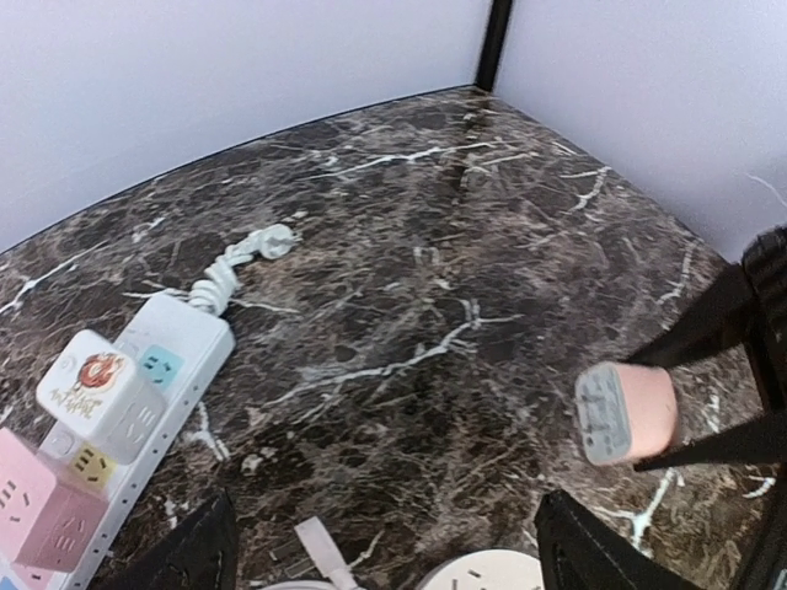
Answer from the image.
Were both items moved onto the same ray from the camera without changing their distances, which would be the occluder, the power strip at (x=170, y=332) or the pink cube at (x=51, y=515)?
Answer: the pink cube
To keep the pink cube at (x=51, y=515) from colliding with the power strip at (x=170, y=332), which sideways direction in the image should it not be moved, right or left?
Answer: right
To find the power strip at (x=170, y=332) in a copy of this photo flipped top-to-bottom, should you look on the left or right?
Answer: left
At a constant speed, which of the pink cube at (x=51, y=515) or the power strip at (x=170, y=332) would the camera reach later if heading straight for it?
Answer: the power strip
